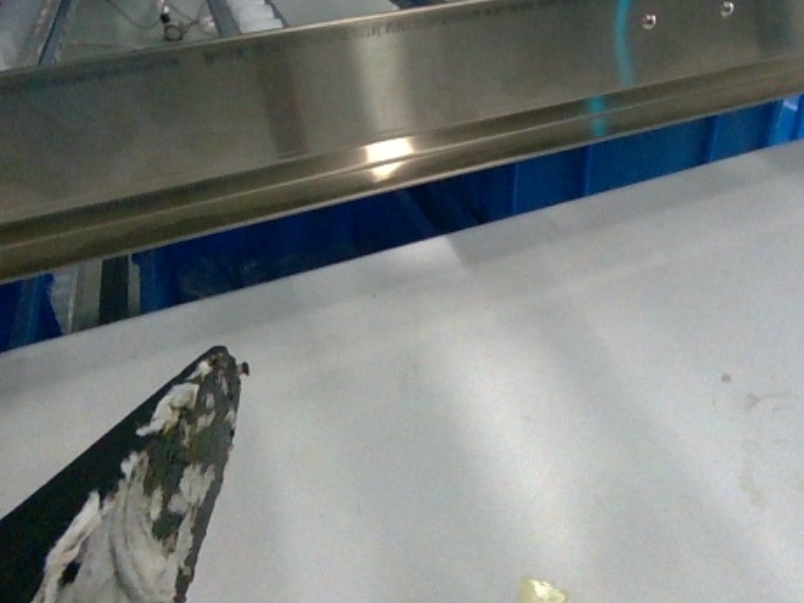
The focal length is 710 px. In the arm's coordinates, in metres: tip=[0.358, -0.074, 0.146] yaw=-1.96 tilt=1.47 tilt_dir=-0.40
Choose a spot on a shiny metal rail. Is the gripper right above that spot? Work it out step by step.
Shiny metal rail: at (48, 166)
Where the gripper would land: below the image
Offset right in the image ~ -0.189 m
Offset up in the image ~ 0.195 m
Image right, in the arm's axes = (cos(yaw), sin(yaw)) = (cos(-1.96), sin(-1.96)) = (-0.379, -0.925)
Image up, in the arm's axes = (-sin(yaw), cos(yaw)) = (0.925, -0.379)
Move = offset right * image right + offset up * image up = -0.189 * (-0.379, -0.925) + 0.195 * (0.925, -0.379) = (0.252, 0.101) m
New position = tip + move = (0.358, -0.074) + (0.252, 0.101) = (0.610, 0.027) m
Distance to move = sqrt(0.252**2 + 0.101**2) = 0.271 m
Lined up (within 0.02 m)? 0.271 >= 0.02, so no
